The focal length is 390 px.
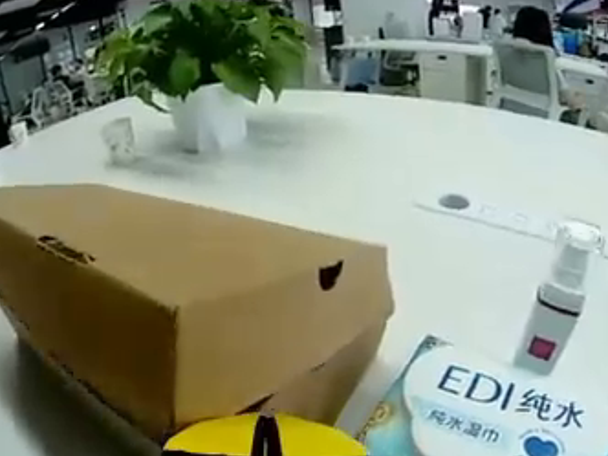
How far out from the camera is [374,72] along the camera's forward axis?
159.41 inches

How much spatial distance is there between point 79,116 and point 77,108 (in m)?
4.39

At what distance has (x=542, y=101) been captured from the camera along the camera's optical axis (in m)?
1.83

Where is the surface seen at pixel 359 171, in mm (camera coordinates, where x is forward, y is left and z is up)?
(552, -81, 82)

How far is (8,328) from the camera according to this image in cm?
29.2

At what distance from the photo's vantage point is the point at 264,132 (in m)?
0.77

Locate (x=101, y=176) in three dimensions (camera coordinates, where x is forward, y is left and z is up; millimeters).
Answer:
(652, 377, 99)

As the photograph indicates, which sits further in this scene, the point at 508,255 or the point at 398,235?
the point at 398,235

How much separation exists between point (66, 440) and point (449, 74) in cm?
321.9

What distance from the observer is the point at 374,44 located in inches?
129.46

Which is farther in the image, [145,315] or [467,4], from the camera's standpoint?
[467,4]

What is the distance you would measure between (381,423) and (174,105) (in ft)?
2.12

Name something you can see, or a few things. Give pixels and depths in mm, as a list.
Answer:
- spray bottle [553,304]: 171 mm

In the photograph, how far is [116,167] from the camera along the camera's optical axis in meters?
0.69

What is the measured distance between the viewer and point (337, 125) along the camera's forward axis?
0.78 metres

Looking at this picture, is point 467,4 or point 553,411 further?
point 467,4

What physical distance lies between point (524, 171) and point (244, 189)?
16.69 inches

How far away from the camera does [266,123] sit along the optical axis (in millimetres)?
842
